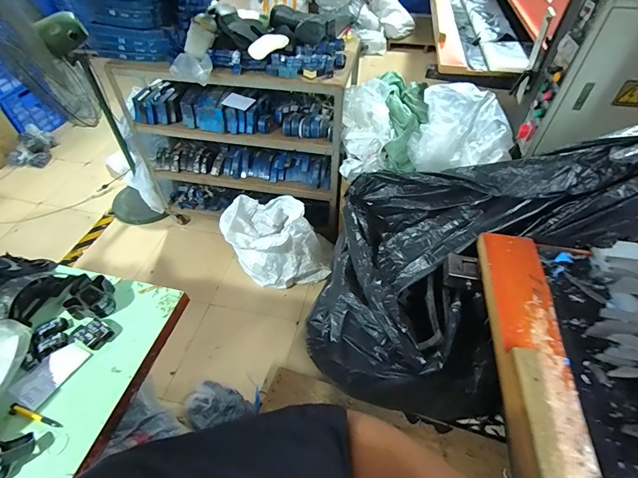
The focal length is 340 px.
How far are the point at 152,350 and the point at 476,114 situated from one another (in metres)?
1.50

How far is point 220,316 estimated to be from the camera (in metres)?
1.77

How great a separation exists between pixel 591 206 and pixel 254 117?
133.7 centimetres

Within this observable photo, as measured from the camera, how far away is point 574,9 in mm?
1023

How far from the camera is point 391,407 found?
4.327 ft

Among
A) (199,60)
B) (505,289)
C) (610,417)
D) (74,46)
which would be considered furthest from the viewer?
(74,46)

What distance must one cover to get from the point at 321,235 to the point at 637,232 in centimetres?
136.4

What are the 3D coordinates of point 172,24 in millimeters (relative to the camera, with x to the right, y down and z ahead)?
(-667, -979, 1550)

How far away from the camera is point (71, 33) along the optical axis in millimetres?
1495

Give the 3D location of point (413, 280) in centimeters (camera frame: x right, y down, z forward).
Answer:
(24.2, 10.6, 87.4)

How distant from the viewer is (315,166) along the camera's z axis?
1.81 m

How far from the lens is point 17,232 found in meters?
1.91

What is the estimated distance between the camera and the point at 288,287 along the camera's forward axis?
1866 millimetres

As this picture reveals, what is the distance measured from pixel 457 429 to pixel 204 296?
133.8 centimetres

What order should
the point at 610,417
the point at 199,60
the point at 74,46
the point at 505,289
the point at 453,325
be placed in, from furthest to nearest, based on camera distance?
the point at 74,46, the point at 199,60, the point at 453,325, the point at 505,289, the point at 610,417

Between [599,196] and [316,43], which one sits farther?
[316,43]

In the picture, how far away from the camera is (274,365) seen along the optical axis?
1.55m

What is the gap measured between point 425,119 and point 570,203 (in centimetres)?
96.7

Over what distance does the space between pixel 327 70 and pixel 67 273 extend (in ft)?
3.96

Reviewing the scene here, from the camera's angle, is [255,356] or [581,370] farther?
[255,356]

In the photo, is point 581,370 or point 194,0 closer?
point 581,370

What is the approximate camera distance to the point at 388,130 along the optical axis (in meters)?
1.54

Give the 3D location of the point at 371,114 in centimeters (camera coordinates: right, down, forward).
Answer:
(23.9, -57.3, 156.0)
